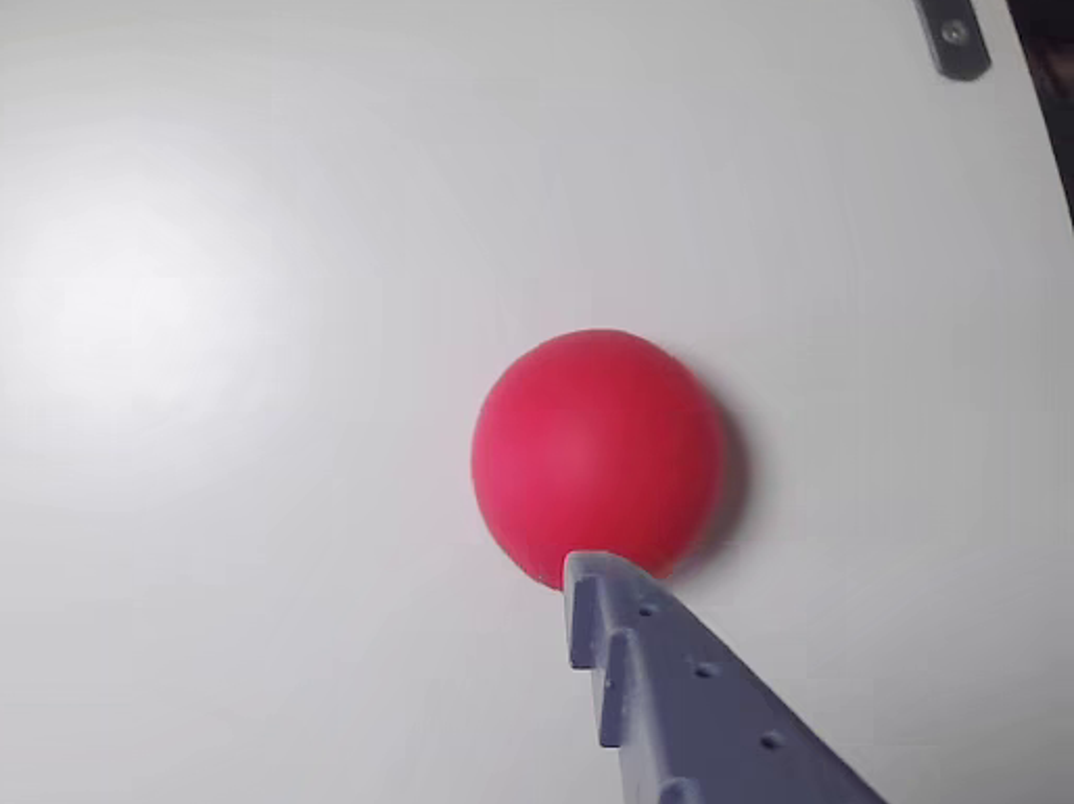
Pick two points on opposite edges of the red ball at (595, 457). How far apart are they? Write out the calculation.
Real size ≈ 6.1 cm
Endpoints: (473, 472), (728, 441)
Apparent size = sqrt((728 - 473)^2 + (472 - 441)^2) = 257 px
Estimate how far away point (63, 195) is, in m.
0.305
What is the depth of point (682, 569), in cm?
29.9
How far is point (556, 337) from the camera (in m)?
0.277
